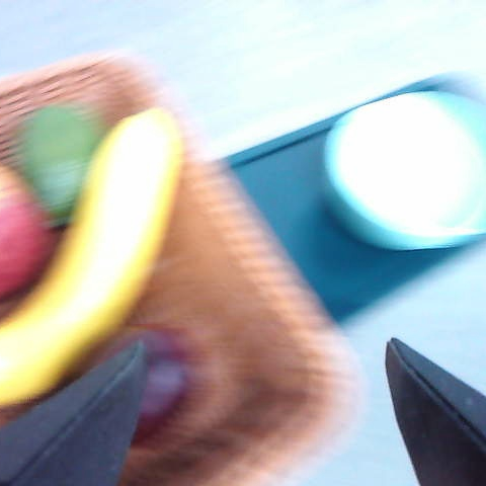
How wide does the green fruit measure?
45 millimeters

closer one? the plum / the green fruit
the plum

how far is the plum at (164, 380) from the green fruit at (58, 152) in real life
152 millimeters

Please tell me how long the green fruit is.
64 millimeters

